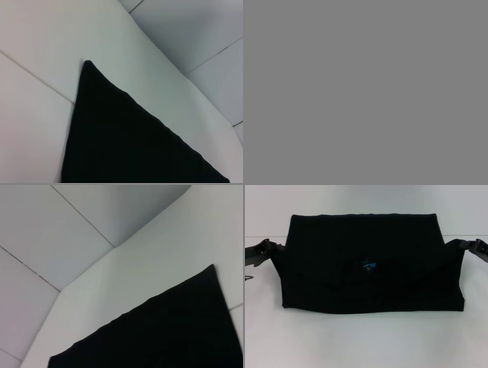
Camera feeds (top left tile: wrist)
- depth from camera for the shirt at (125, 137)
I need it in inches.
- ~15 in.
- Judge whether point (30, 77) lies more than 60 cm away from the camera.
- Nope.
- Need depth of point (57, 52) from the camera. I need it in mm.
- ~363 mm.
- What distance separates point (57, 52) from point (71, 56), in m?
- ~0.03 m.
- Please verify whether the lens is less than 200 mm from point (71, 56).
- Nope.
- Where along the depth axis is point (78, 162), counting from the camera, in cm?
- ~27 cm.
